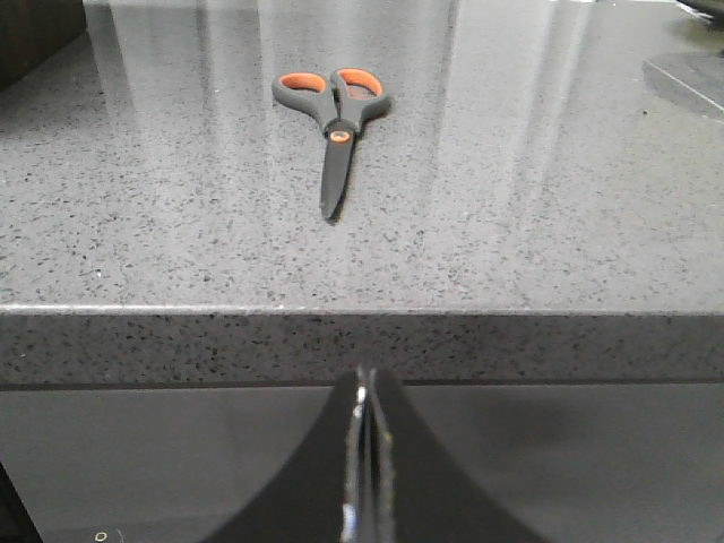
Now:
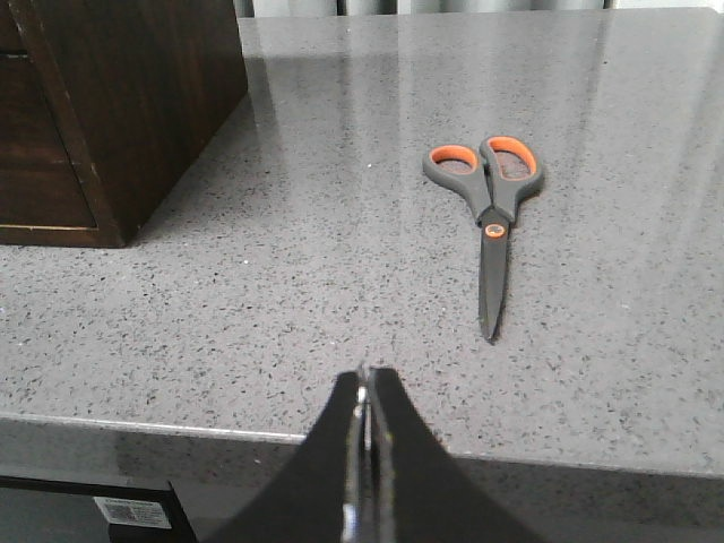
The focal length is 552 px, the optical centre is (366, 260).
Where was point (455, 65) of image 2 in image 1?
[311, 21]
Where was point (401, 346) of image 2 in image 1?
[237, 229]
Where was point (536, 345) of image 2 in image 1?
[375, 224]
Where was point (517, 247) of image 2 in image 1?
[362, 154]
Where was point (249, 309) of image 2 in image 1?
[66, 203]
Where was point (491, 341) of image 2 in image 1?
[331, 222]
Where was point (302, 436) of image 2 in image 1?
[118, 305]
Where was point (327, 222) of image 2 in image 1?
[166, 133]
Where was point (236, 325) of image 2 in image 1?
[49, 216]
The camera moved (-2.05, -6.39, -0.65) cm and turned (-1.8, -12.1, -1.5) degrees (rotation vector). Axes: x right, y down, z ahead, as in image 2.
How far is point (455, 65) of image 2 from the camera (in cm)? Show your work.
Match in image 1: (311, 21)
Lens distortion: small
With the camera's turn undone = (311, 21) rotated by (1.8, 12.1, 1.5) degrees = (435, 0)
Disparity in y = 0 - 65 = -65 px
Pixels from centre = 0 - 260 = -260 px
Depth = (focal length * move down - pixels from centre * move ahead) / disparity = (552 * (-6.39) - (-260) * (-0.65)) / (-65) = (-3527.28 - 169) / (-65) = -3696.28 / (-65) = 56.9 cm
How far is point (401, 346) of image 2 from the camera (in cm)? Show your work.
Match in image 1: (237, 229)
Lens distortion: small
With the camera's turn undone = (237, 229) rotated by (1.8, 12.1, 1.5) degrees = (357, 211)
Disparity in y = 211 - 346 = -135 px
Pixels from centre = 211 - 260 = -49 px
Depth = (focal length * move down - pixels from centre * move ahead) / disparity = (552 * (-6.39) - (-49) * (-0.65)) / (-135) = (-3527.28 - 31.85) / (-135) = -3559.13 / (-135) = 26.4 cm
